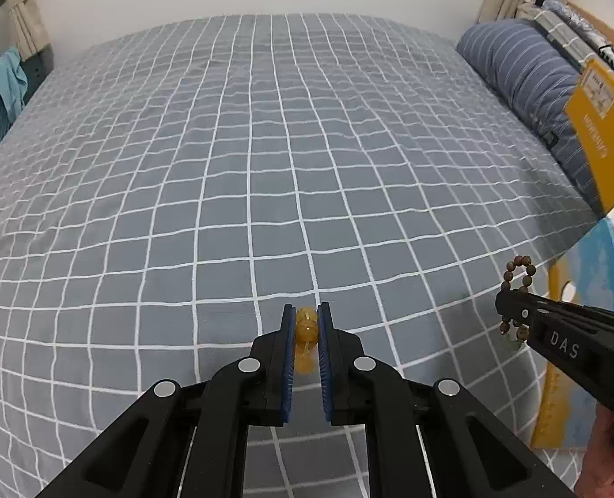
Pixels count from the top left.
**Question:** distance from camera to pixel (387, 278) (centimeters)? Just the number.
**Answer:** 22.6

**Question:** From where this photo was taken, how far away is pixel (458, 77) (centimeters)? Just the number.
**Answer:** 57.8

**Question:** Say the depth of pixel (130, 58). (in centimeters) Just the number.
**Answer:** 46.9

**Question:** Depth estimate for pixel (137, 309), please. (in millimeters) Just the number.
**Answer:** 186

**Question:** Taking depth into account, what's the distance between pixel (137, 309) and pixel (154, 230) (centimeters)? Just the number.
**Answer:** 8.4

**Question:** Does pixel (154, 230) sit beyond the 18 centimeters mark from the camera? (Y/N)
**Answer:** Y

